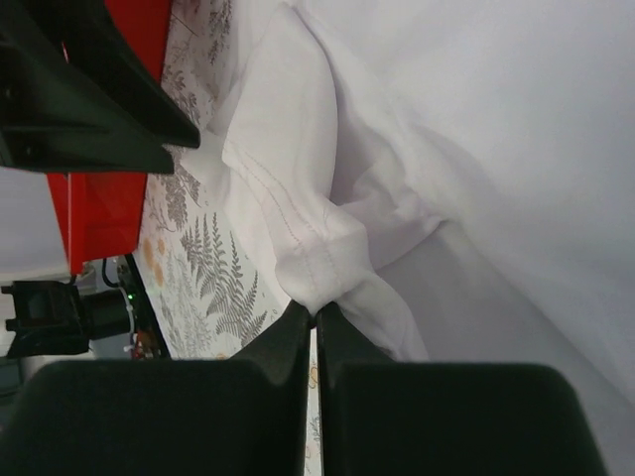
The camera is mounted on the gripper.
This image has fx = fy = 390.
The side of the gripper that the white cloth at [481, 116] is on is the right.
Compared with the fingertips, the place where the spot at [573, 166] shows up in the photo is higher.
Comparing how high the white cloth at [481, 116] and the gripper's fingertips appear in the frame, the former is higher.
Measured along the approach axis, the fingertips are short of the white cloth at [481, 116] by 3.8 centimeters.
